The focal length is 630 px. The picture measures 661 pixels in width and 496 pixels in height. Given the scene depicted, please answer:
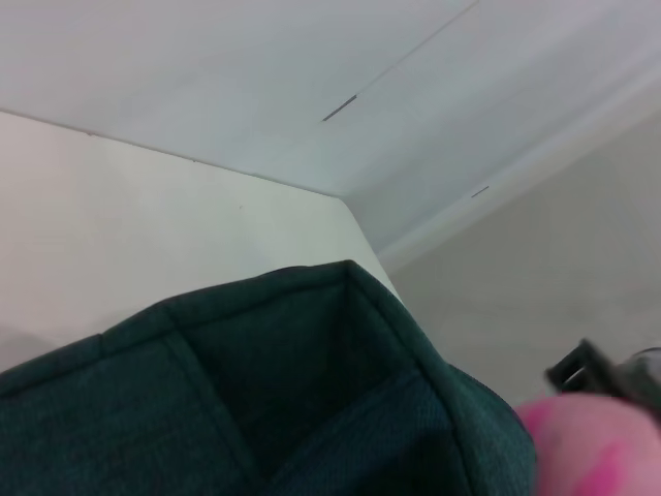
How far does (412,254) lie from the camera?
1388 millimetres

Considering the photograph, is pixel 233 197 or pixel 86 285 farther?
pixel 233 197

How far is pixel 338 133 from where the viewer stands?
663mm

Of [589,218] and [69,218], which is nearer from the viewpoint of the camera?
[69,218]

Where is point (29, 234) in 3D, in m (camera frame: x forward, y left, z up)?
(0.348, 0.161, 0.009)

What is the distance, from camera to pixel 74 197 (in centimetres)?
39.7

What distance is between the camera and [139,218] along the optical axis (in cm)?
44.4

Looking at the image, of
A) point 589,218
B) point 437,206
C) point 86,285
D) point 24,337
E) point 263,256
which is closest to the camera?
point 24,337

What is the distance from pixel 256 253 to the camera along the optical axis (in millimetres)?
566

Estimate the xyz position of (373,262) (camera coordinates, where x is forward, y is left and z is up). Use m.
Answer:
(0.843, -0.066, -0.017)

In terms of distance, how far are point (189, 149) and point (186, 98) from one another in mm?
75

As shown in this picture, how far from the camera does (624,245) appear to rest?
1341mm

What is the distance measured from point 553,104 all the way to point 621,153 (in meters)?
0.487

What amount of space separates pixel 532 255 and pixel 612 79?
482 millimetres

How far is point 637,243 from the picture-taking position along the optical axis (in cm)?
133.8

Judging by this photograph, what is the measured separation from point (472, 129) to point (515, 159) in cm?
28.7

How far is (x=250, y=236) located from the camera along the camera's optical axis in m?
0.575

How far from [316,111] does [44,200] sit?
0.287 meters

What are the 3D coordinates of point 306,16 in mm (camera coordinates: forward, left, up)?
(452, 13, 167)

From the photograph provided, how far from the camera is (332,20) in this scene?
0.471 m

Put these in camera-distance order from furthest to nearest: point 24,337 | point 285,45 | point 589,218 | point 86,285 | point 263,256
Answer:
point 589,218 > point 263,256 > point 285,45 > point 86,285 > point 24,337

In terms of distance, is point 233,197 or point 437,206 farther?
point 437,206

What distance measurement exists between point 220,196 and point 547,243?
986mm
